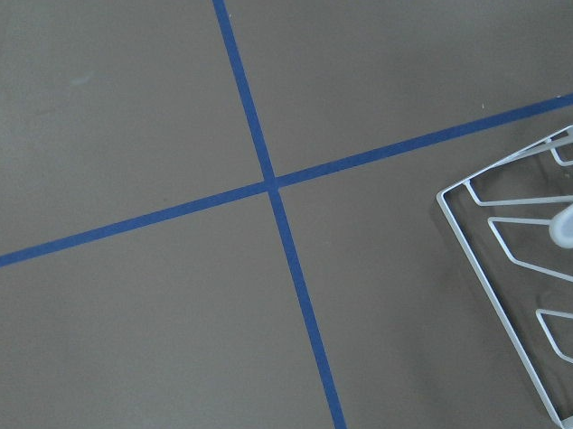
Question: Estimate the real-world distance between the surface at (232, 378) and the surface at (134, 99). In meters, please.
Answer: My estimate is 0.273 meters.

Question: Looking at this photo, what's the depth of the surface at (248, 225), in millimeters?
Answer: Depth: 382 millimeters.

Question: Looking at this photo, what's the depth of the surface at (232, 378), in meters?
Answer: It's roughly 0.380 meters from the lens.

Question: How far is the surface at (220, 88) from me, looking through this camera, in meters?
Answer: That's 0.387 meters.

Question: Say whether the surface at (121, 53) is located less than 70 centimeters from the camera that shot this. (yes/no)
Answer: yes

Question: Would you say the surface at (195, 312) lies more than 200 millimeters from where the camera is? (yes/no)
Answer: yes

